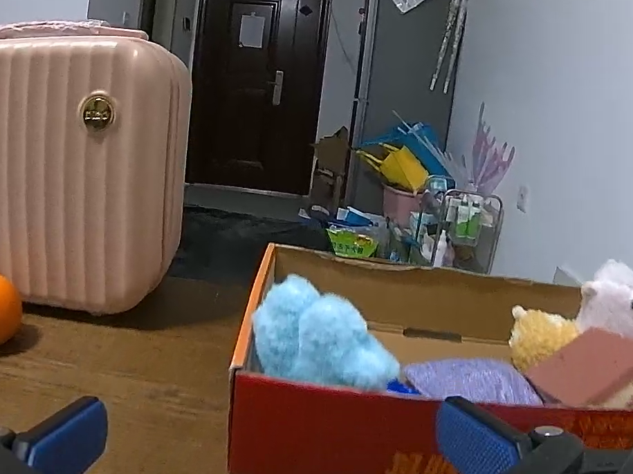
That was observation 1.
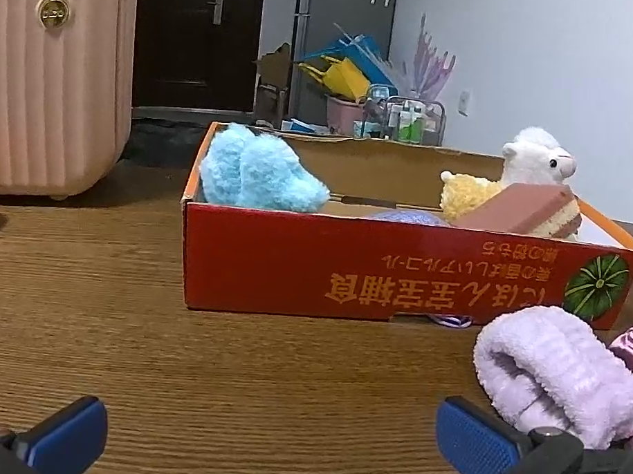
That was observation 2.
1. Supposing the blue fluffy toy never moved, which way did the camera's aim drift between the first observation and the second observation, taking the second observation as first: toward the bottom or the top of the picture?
the top
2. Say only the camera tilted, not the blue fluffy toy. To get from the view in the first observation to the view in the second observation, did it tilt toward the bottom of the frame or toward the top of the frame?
toward the bottom of the frame
